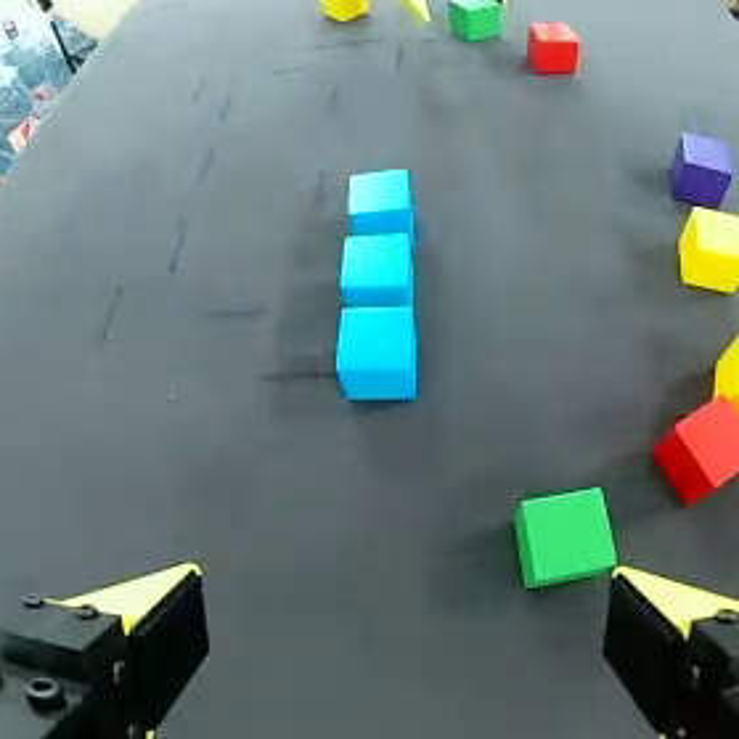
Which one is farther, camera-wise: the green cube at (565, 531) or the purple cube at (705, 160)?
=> purple cube
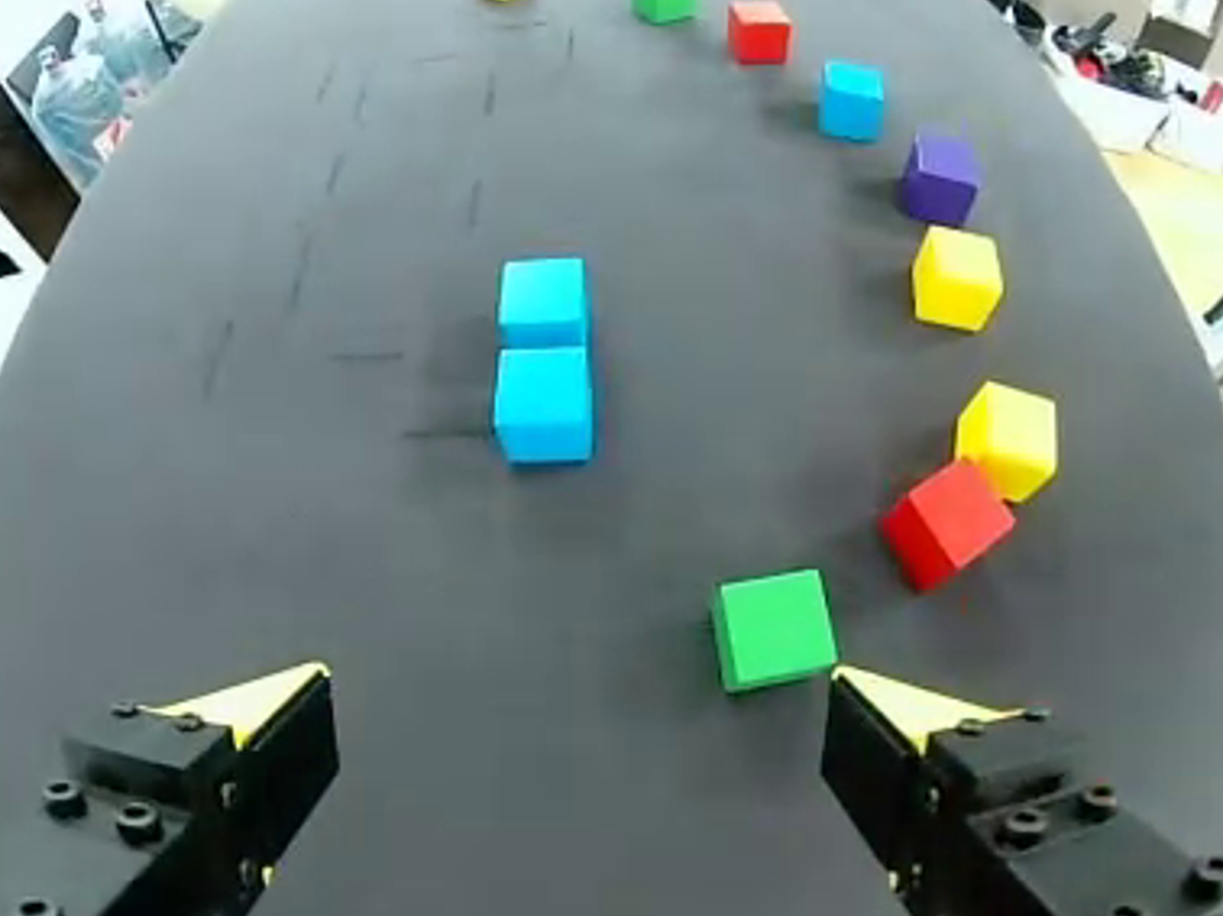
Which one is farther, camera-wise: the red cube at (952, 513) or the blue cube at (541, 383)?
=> blue cube
